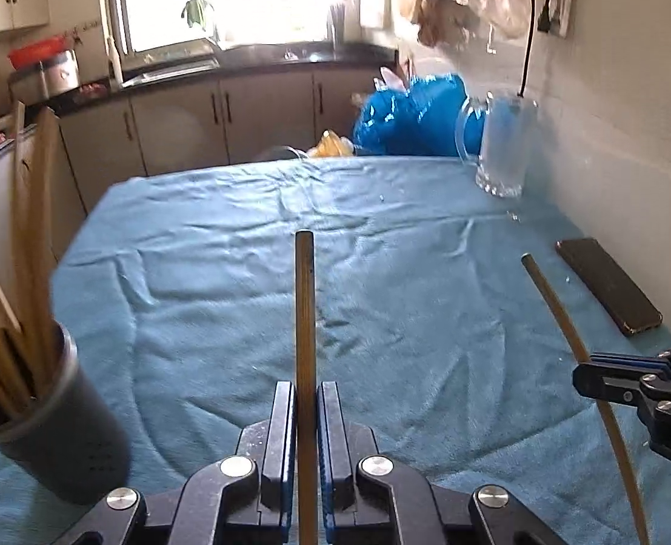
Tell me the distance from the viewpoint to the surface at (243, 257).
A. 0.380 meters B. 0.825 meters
A.
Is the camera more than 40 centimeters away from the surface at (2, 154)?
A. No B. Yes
B.
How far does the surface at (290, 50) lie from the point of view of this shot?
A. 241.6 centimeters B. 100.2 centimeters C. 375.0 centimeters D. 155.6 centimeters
D.
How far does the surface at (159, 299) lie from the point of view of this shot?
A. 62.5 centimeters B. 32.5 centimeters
B.
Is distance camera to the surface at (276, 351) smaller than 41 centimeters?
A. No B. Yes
B.
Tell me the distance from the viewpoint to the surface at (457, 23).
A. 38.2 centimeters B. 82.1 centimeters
B.
